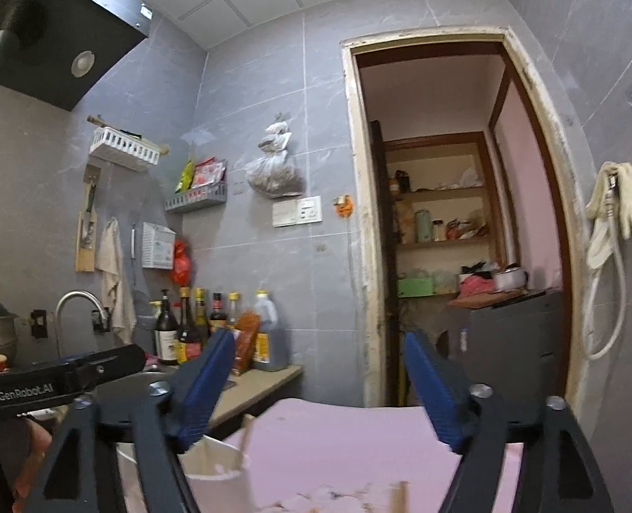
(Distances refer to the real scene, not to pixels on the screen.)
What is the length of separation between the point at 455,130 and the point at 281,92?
1551 mm

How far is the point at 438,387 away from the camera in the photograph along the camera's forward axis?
0.279ft

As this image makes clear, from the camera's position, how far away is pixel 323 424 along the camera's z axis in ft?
1.479

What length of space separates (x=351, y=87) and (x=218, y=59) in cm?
82.5

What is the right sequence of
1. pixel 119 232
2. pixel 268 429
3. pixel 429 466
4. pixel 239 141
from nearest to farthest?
pixel 429 466 → pixel 268 429 → pixel 119 232 → pixel 239 141

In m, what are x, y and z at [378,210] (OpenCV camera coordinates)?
(0.206, -0.151, 0.920)

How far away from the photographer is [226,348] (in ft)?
0.347

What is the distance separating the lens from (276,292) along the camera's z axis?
937 millimetres

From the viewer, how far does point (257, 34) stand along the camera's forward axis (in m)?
1.109

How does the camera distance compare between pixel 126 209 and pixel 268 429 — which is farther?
pixel 126 209

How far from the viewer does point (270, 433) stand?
425 millimetres

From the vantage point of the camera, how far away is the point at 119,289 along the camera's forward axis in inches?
29.44

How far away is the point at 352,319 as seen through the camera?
2.779 feet

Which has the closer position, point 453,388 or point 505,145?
point 453,388

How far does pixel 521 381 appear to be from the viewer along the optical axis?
3.003 ft

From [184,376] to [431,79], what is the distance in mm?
2140

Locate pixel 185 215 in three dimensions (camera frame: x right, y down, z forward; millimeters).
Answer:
(-559, -174, 1126)

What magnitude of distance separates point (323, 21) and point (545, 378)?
190.9 centimetres

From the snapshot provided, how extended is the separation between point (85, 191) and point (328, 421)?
37.45 inches

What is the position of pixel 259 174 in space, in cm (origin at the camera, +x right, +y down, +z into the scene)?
(-18.5, -26.8, 89.2)

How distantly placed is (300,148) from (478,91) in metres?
1.644

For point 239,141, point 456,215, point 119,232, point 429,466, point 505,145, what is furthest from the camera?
point 456,215

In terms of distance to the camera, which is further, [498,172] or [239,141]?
[498,172]
